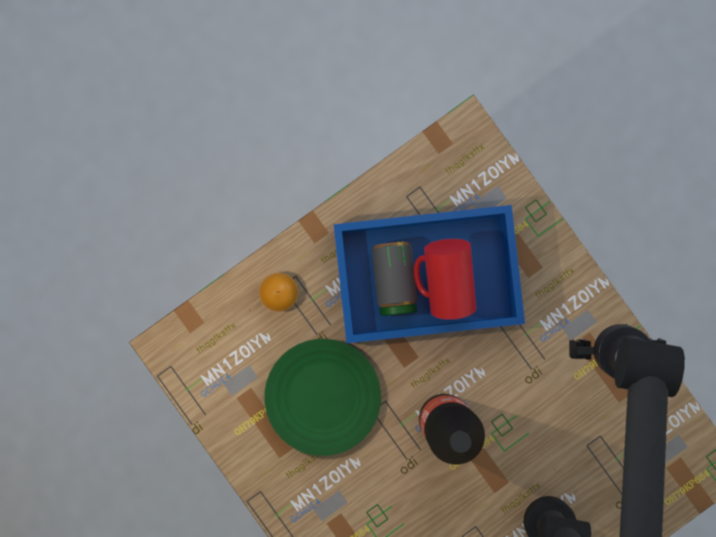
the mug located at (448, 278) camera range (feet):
5.9
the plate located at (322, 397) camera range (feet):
6.3
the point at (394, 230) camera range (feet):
6.3
